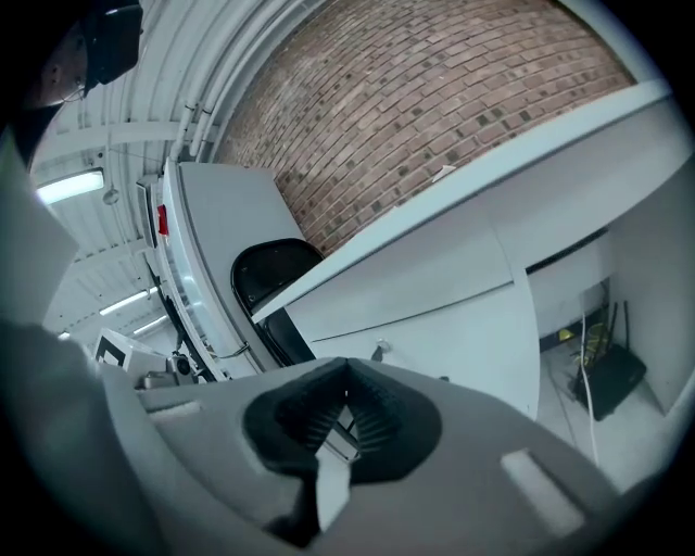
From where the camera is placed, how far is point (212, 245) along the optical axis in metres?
0.48

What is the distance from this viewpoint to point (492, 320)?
123 millimetres

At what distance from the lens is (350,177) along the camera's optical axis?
0.71 meters

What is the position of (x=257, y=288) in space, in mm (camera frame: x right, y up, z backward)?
(-306, -41, -523)

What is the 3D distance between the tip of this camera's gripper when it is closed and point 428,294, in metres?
0.10

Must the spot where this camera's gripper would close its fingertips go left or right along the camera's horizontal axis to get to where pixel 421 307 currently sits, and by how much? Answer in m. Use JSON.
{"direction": "right", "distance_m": 0.083}

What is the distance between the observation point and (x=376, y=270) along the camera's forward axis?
0.17 m

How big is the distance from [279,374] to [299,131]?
113.8cm

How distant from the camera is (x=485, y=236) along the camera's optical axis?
11.0cm

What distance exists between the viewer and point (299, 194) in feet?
2.89

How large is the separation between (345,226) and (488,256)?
0.74 meters

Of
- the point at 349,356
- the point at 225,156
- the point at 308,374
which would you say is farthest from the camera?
the point at 225,156

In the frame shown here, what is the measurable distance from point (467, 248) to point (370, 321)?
0.13 meters

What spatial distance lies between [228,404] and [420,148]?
2.666 ft

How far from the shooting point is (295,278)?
2.106ft

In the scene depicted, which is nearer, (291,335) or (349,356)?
(349,356)

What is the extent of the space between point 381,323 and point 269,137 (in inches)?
52.16

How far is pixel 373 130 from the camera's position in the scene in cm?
58.5

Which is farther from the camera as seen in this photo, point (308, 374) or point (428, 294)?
point (428, 294)

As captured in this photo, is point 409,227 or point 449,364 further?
point 449,364

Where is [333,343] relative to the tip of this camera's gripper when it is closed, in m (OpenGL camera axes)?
(-0.015, -0.055, -0.147)

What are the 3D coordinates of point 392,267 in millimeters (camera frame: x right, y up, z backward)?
(45, 9, -162)

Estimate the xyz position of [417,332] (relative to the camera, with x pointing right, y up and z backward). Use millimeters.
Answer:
(78, -63, -170)

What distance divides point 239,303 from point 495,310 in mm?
600

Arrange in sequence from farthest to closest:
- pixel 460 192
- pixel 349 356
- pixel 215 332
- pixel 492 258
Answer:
pixel 215 332
pixel 349 356
pixel 492 258
pixel 460 192

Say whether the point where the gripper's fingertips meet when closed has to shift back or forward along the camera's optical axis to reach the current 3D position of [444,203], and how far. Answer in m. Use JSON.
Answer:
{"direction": "back", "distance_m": 0.035}

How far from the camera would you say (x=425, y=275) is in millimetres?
147
